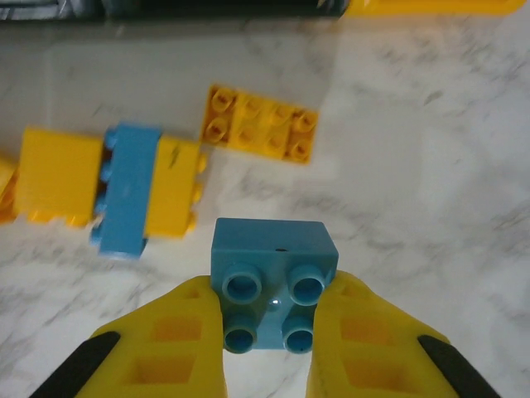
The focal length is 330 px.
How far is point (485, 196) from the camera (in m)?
0.24
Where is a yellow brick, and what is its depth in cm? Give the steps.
Location: (60, 162)
Edges: (52, 218), (64, 134)
Size in the image = sqrt((64 - 52)^2 + (218 - 134)^2) = 85 px
Physical size: about 3.9 cm
Distance = focal length * physical size / size in the image = 330 * 3.9 / 85 = 15.1 cm
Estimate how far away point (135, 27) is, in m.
0.18
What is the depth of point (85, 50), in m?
0.17
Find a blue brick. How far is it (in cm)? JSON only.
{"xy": [273, 265], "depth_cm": 8.0}
